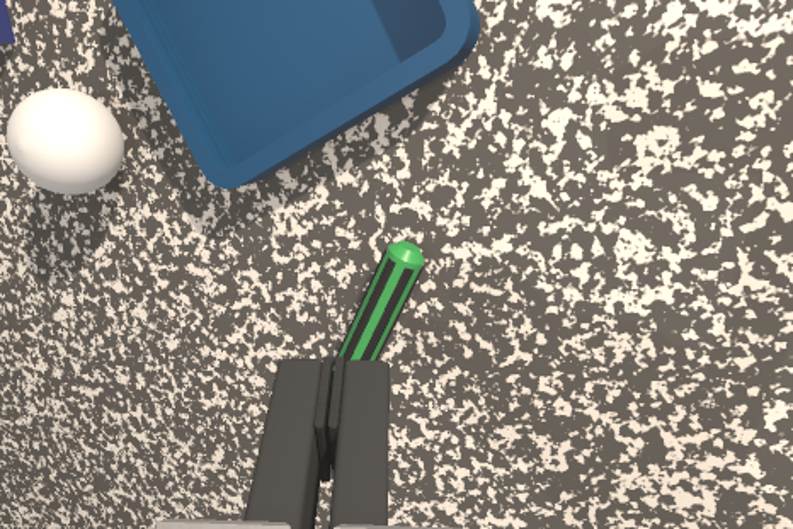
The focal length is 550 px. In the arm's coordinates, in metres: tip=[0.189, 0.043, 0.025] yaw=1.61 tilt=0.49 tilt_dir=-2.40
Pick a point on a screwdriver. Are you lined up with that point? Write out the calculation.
Screwdriver: at (382, 301)
Where the gripper would land: (449, 256)
Offset right in the image ≈ -0.020 m
Offset up in the image ≈ -0.015 m
Image right, in the arm's axes = (cos(yaw), sin(yaw)) = (cos(1.61), sin(1.61)) = (-0.039, 0.999)
Image up, in the arm's axes = (-sin(yaw), cos(yaw)) = (-0.999, -0.039)
Move = offset right × image right + offset up × image up = -0.020 × (-0.039, 0.999) + (-0.015) × (-0.999, -0.039) = (0.016, -0.019) m
New position = tip + move = (0.189, 0.043) + (0.016, -0.019) = (0.205, 0.024) m
Distance to move = √(0.016² + (-0.019)²) = 0.025 m
Lined up (within 0.02 m)? 0.025 ≥ 0.02, so no
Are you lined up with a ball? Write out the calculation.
Ball: at (65, 142)
Where the gripper would land: (449, 256)
Offset right in the image ≈ -0.133 m
Offset up in the image ≈ 0.036 m
Image right, in the arm's axes = (cos(yaw), sin(yaw)) = (cos(1.61), sin(1.61)) = (-0.039, 0.999)
Image up, in the arm's axes = (-sin(yaw), cos(yaw)) = (-0.999, -0.039)
Move = offset right × image right + offset up × image up = -0.133 × (-0.039, 0.999) + 0.036 × (-0.999, -0.039) = (-0.031, -0.134) m
New position = tip + move = (0.189, 0.043) + (-0.031, -0.134) = (0.158, -0.091) m
Distance to move = √((-0.031)² + (-0.134)²) = 0.138 m
Lined up (within 0.02 m)? 0.138 ≥ 0.02, so no
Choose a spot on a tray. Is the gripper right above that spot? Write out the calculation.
Tray: at (286, 46)
Where the gripper would land: (449, 256)
Offset right in the image ≈ -0.059 m
Offset up in the image ≈ 0.068 m
Image right, in the arm's axes = (cos(yaw), sin(yaw)) = (cos(1.61), sin(1.61)) = (-0.039, 0.999)
Image up, in the arm's axes = (-sin(yaw), cos(yaw)) = (-0.999, -0.039)
Move = offset right × image right + offset up × image up = -0.059 × (-0.039, 0.999) + 0.068 × (-0.999, -0.039) = (-0.066, -0.062) m
New position = tip + move = (0.189, 0.043) + (-0.066, -0.062) = (0.123, -0.019) m
Distance to move = √((-0.066)² + (-0.062)²) = 0.091 m
Lined up (within 0.02 m)? 0.091 ≥ 0.02, so no
